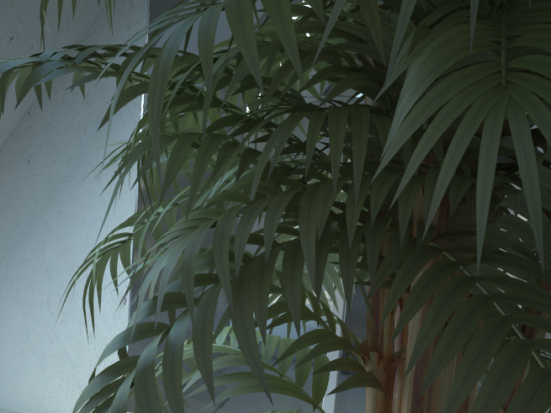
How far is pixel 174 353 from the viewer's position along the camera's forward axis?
19.6 inches

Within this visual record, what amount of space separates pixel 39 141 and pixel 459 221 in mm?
1679

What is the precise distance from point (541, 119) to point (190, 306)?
0.25 meters

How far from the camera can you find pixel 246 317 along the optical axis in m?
0.53

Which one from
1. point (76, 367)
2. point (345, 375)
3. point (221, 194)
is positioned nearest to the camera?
point (221, 194)

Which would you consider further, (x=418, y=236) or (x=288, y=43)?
(x=418, y=236)

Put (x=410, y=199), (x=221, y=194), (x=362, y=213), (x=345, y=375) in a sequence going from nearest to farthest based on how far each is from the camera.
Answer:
1. (x=410, y=199)
2. (x=221, y=194)
3. (x=362, y=213)
4. (x=345, y=375)

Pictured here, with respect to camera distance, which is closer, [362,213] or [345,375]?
[362,213]

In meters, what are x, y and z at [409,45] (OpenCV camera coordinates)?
(0.09, -0.11, 0.52)

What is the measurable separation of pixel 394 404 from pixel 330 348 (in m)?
0.13

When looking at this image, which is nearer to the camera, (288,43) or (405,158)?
(288,43)

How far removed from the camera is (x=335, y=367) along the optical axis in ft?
2.23

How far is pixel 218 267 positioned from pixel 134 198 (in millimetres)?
1577

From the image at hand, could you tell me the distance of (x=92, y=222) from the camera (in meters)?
2.09

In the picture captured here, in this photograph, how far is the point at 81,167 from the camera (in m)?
2.09

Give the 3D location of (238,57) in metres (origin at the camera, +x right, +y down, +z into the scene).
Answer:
(-0.04, -0.14, 0.71)

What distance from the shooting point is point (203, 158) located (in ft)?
1.89

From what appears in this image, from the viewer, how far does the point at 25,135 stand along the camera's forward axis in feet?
6.97

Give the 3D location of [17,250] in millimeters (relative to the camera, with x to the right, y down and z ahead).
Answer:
(-755, 128, 2151)

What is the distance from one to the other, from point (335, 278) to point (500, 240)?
0.45 metres

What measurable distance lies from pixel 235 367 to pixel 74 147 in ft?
2.50

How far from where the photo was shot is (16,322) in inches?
85.2

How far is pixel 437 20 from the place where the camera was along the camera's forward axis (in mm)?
565
